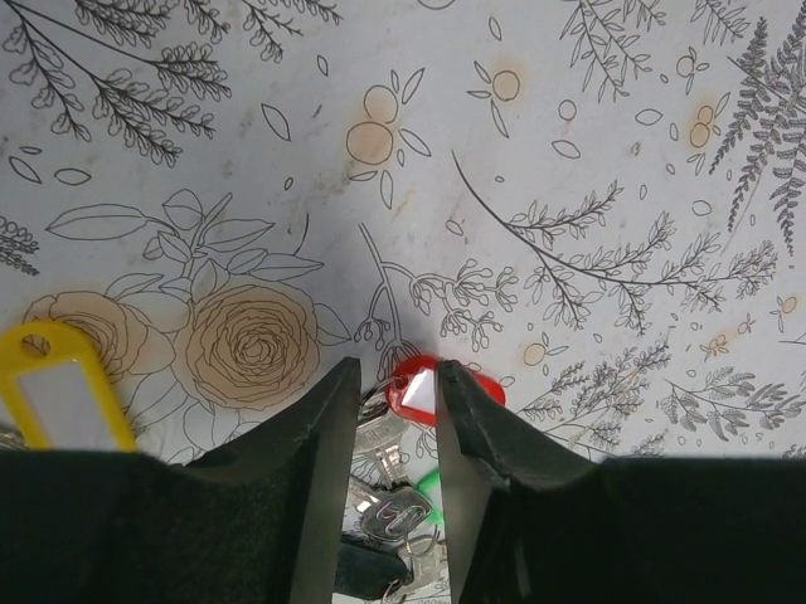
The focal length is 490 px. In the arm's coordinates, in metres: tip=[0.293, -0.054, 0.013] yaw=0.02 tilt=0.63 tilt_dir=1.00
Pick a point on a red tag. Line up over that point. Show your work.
Red tag: at (412, 393)
Where the gripper would land: (387, 362)
Offset right in the image ~ 0.007 m
Offset up in the image ~ -0.011 m
Image right, in the arm's axes = (cos(yaw), sin(yaw)) = (cos(0.02), sin(0.02)) = (1.000, 0.020)
Image up, in the arm's axes = (-sin(yaw), cos(yaw)) = (-0.020, 1.000)
Move = offset right * image right + offset up * image up = 0.007 * (1.000, 0.020) + (-0.011) * (-0.020, 1.000) = (0.007, -0.011) m
New position = tip + move = (0.293, -0.054) + (0.007, -0.011) = (0.300, -0.065) m
Distance to move = sqrt(0.007**2 + (-0.011)**2) = 0.013 m
Already lined up (within 0.02 m)? 0.013 < 0.02, so yes
